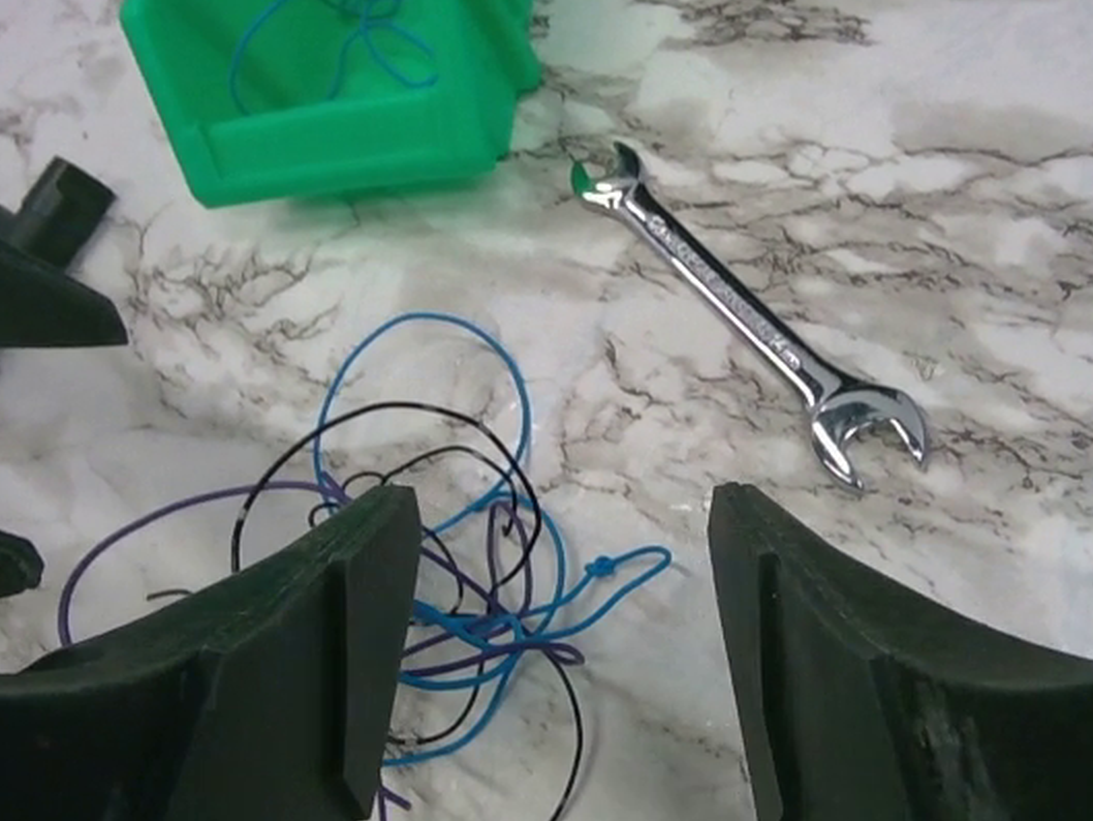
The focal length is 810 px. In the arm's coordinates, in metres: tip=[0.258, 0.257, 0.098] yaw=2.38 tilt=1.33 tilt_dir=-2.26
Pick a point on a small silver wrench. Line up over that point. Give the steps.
Small silver wrench: at (846, 404)
Where the gripper would land: (668, 596)
Error right in the picture ≈ 0.053 m
Error up in the picture ≈ 0.047 m
Picture right, in the arm's axes = (cos(yaw), sin(yaw)) = (cos(2.38), sin(2.38)) = (-0.724, 0.690)
Picture up, in the arm's axes = (-sin(yaw), cos(yaw)) = (-0.690, -0.724)
Move = error right × picture right + error up × picture up = 0.053 × (-0.724, 0.690) + 0.047 × (-0.690, -0.724) = (-0.071, 0.003) m
Goal = tip + move = (0.258, 0.257) + (-0.071, 0.003) = (0.187, 0.260) m
Distance to move = √((-0.071)² + 0.003²) = 0.071 m
Lined up to begin with (within 0.02 m)? 0.071 ≥ 0.02, so no
